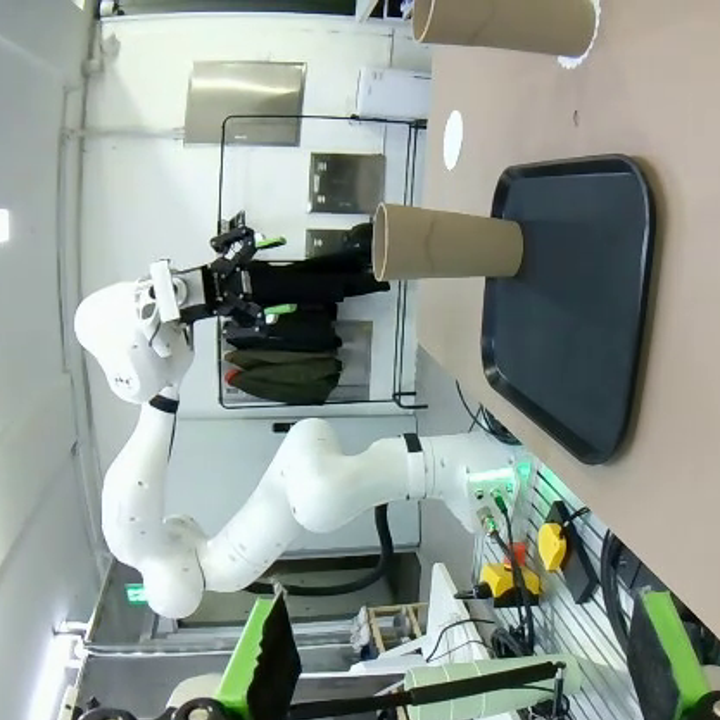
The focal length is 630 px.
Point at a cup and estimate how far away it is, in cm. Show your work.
Location: (420, 242)
Endpoints: (448, 213), (448, 277)
Apparent size = 277 - 213 = 64 px
True size ≈ 7.0 cm
Distance from the camera = focal length * true size / apparent size = 630 * 7.0 / 64 = 68.9 cm
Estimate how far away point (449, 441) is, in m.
1.06
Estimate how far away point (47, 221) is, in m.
3.17
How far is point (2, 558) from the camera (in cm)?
258.0
